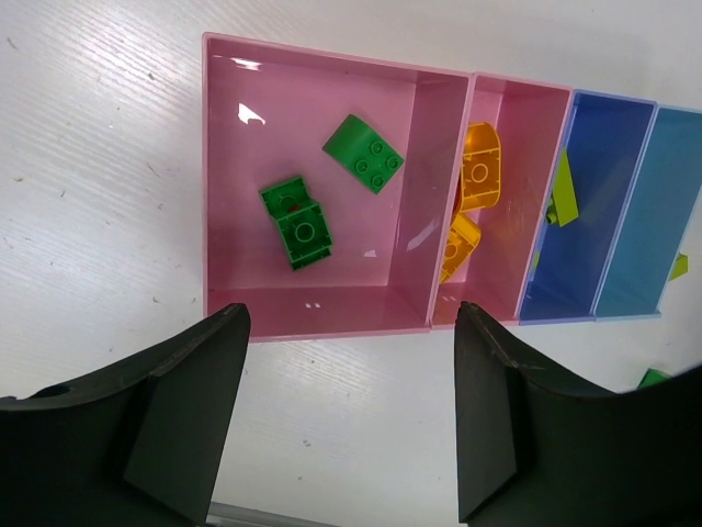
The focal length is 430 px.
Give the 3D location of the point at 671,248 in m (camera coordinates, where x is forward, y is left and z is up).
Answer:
(0.355, -0.267, 0.016)

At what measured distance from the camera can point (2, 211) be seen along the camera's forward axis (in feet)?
0.860

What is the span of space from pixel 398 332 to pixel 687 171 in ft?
0.896

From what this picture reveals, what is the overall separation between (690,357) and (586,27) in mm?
424

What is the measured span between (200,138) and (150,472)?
0.784 ft

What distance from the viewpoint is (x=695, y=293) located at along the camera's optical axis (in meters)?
0.487

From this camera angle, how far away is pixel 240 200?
299 mm

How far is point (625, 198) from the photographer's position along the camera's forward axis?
0.316 m

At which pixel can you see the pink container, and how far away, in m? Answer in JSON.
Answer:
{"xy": [242, 144], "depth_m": 0.287}

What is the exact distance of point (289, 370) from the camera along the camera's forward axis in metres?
0.362

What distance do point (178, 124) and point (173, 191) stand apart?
43 millimetres

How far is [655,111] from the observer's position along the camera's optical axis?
0.969 ft

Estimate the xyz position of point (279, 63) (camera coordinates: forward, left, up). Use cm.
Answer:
(27.1, 4.5, 12.9)

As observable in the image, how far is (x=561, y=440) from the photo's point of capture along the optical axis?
61mm

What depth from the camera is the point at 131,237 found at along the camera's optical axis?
0.949ft

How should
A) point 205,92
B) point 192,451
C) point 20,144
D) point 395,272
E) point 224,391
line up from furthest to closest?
point 395,272 → point 20,144 → point 205,92 → point 224,391 → point 192,451

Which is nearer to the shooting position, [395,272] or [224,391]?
[224,391]

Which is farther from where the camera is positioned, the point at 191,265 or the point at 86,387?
the point at 191,265
